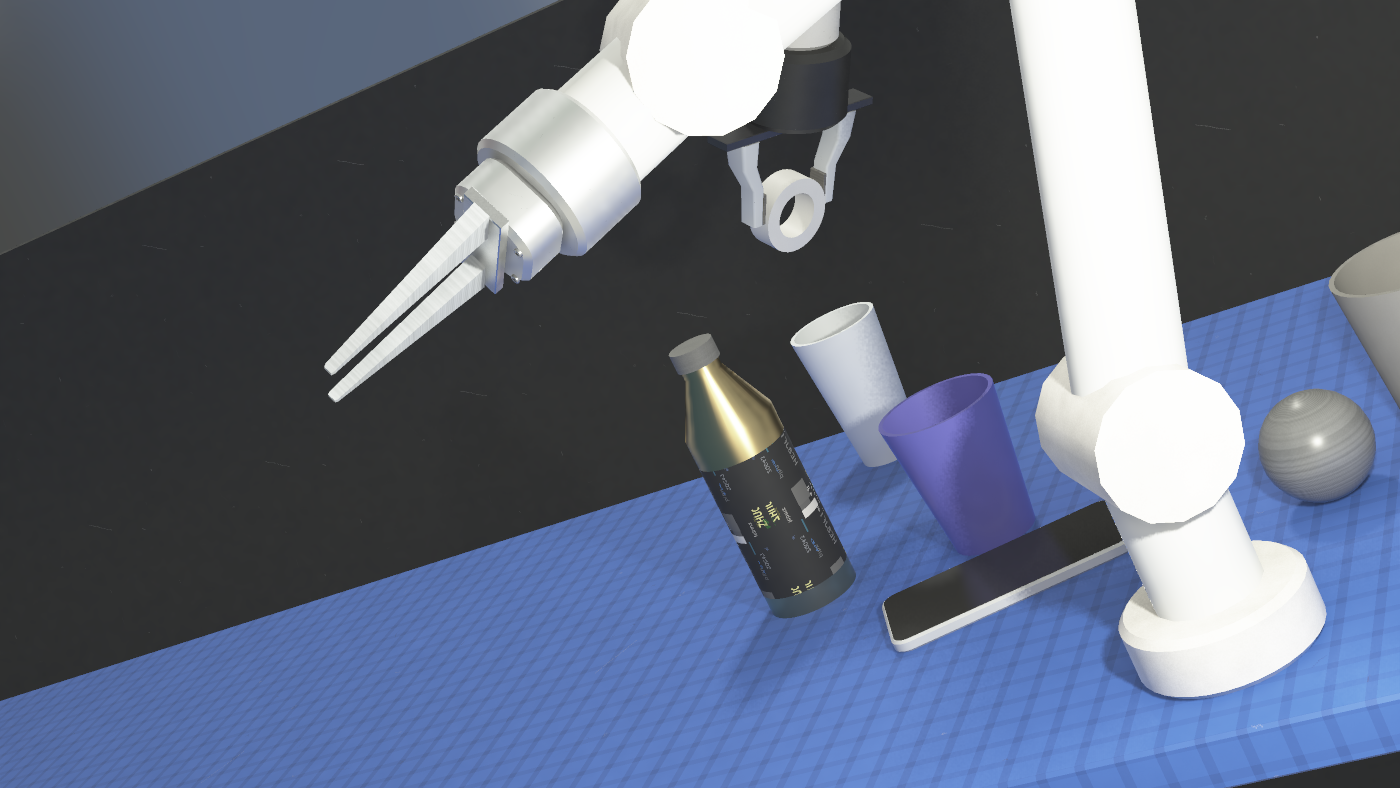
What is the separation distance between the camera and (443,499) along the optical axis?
2251 millimetres

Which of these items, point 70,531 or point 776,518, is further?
point 70,531

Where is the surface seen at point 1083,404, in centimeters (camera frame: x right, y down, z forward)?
(18.5, 0.5, 105.6)

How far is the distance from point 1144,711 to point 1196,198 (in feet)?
2.800

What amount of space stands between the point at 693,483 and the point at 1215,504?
0.740 metres

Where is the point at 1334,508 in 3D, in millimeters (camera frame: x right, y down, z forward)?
(349, 63, 1203)

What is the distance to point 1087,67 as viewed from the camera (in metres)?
1.010

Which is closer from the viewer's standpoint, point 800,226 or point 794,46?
point 794,46

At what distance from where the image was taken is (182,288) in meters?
2.244

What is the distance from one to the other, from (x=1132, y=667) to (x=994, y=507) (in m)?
0.226

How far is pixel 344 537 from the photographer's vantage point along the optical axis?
2.314 meters

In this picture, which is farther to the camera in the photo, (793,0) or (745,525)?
(745,525)

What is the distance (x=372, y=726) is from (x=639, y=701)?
27.6cm

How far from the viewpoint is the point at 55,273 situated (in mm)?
2289

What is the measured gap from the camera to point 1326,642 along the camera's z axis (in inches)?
42.35

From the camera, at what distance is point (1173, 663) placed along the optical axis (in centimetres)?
107.5

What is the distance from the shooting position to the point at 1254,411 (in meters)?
1.375
